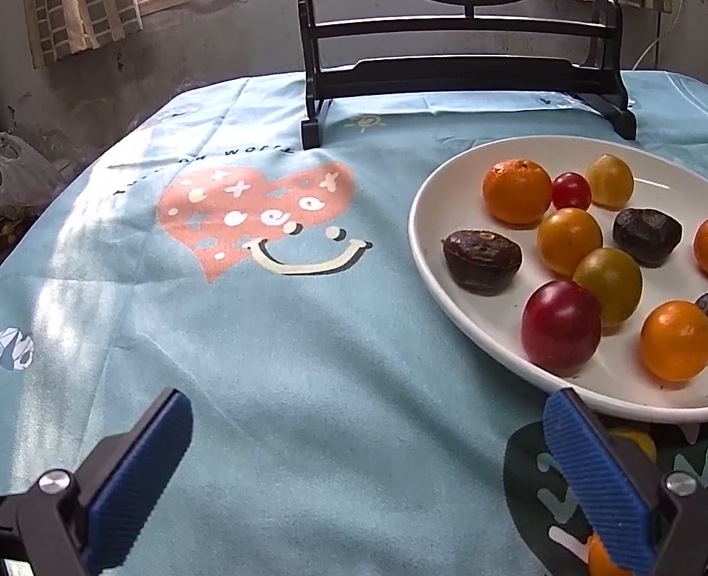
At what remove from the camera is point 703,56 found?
832mm

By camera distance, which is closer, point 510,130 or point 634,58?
point 510,130

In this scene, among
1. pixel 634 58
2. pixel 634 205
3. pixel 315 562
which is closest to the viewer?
pixel 315 562

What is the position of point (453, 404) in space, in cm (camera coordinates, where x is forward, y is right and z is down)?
(18.7, 4.4, 5.2)

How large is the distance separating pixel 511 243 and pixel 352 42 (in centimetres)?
91.8

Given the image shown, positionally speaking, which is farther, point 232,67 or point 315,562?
point 232,67

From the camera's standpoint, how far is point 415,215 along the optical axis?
244 millimetres

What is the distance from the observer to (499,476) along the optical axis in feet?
0.52

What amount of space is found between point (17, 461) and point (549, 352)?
272 millimetres

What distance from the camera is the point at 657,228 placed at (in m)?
0.22

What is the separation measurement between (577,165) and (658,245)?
114 mm

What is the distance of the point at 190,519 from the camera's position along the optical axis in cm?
15.6

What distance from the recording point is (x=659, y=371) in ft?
0.53

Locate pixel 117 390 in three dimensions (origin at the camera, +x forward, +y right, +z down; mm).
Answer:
(205, -126, 55)

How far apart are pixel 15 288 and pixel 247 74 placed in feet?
3.06

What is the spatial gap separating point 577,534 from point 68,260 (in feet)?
1.17

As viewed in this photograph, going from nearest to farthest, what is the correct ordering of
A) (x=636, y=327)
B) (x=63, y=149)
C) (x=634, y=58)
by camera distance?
1. (x=636, y=327)
2. (x=634, y=58)
3. (x=63, y=149)

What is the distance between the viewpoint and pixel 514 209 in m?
0.26

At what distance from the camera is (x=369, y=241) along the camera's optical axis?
0.923 feet

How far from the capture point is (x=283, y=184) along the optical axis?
0.34m

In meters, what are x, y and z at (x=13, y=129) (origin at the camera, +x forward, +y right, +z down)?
(1.067, -1.147, -0.508)

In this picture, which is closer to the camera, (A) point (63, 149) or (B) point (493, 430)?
(B) point (493, 430)

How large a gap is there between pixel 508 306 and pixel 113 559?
207 millimetres
